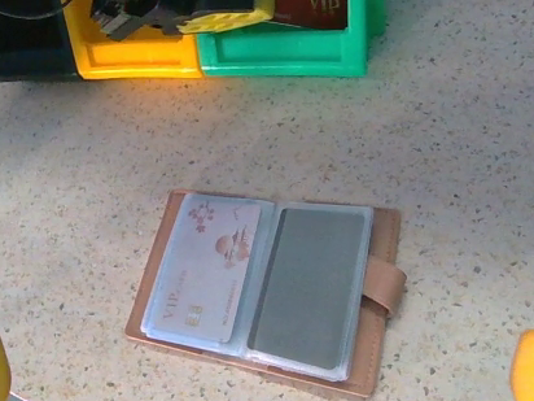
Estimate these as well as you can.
In this frame rotated by 180 degrees, is the white card at (204, 267) to the right or left of the grey card at (311, 288)?
=> Right
From the viewpoint of someone standing in front of the camera but facing toward the lens, on which side, right or left, does the white card at (204, 267) sit relative to the grey card at (311, 288)?
=> Right
Compared with the spot now at the image centre, does the card holder at (384, 283) slip out of the picture later or earlier when the camera turns left?
=> Earlier
Hit the yellow tray at (139, 56) from its right side, as seen in the image: would it move toward the picture's middle?
=> No
